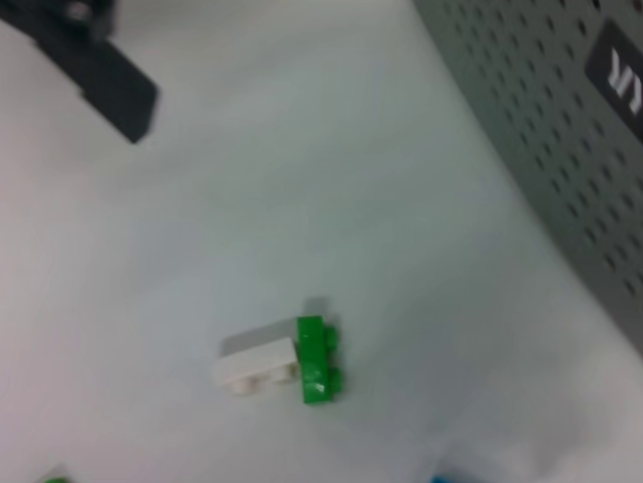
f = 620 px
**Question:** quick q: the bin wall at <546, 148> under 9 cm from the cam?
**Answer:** No.

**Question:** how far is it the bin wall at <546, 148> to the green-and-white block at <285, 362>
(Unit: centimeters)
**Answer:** 11.7 cm.

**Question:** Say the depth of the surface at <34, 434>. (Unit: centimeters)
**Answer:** 23.9 cm.

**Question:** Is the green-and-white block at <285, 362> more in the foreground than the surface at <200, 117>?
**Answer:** Yes.

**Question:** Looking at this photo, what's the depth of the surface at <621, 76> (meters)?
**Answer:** 0.150 m.

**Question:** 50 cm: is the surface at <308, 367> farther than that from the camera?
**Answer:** No.

